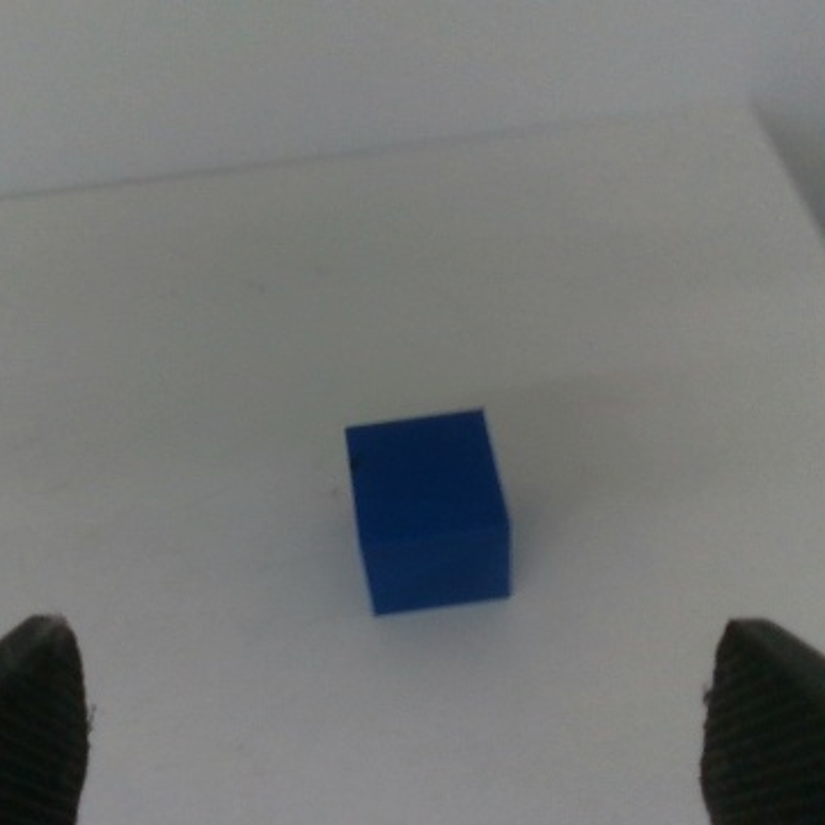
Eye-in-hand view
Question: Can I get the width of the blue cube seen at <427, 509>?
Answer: 0.050 m

